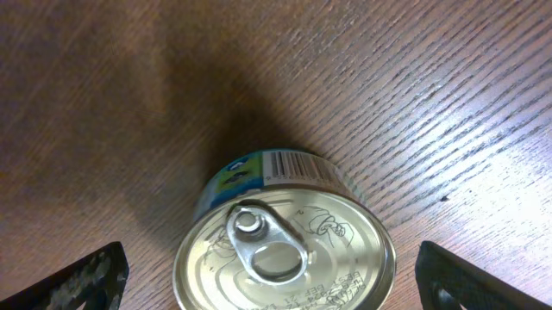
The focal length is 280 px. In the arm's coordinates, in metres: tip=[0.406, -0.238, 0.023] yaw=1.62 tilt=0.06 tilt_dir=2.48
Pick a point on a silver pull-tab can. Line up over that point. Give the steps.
Silver pull-tab can: pixel (285, 250)
Going straight down, the gripper lands at: (272, 256)
Gap right in the picture ≈ 0.004 m
Gap up in the picture ≈ 0.004 m
Picture right, in the arm's axes = (cos(yaw), sin(yaw)) = (cos(1.62), sin(1.62)) = (-0.049, 0.999)
Picture up, in the arm's axes = (-sin(yaw), cos(yaw)) = (-0.999, -0.049)
Move = gap right × picture right + gap up × picture up = 0.004 × (-0.049, 0.999) + 0.004 × (-0.999, -0.049) = (-0.004, 0.004) m
Target = tip + move = (0.406, -0.238) + (-0.004, 0.004) = (0.402, -0.234) m
Length of the move = √((-0.004)² + 0.004²) = 0.006 m
Lined up before moving (within 0.02 m)? 0.006 < 0.02, so yes
